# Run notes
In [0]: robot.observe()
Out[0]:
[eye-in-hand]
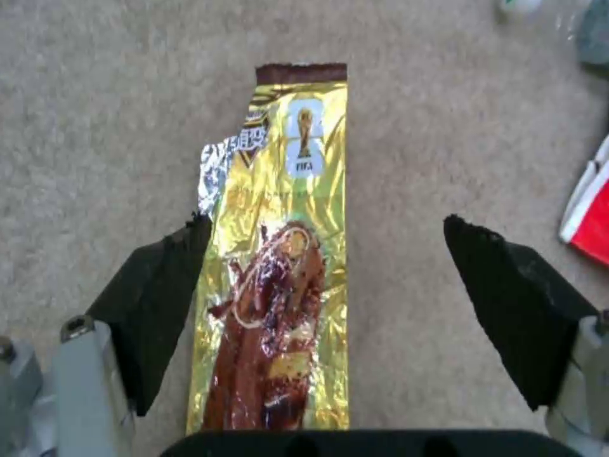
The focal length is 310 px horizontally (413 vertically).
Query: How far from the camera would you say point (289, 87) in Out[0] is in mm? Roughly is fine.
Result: 178
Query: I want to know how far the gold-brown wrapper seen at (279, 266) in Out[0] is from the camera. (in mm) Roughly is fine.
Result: 159
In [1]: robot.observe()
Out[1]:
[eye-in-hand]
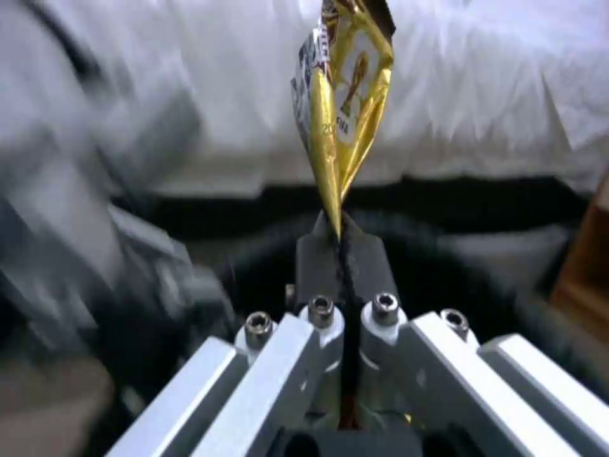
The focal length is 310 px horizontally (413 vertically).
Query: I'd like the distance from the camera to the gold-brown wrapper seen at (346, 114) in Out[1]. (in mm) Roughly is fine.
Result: 139
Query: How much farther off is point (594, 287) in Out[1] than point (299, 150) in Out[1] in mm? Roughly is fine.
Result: 462
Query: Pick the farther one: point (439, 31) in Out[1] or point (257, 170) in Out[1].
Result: point (439, 31) in Out[1]
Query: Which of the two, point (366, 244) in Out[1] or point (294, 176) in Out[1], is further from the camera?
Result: point (294, 176) in Out[1]
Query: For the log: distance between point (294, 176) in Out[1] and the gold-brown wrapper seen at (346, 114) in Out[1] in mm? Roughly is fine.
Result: 408
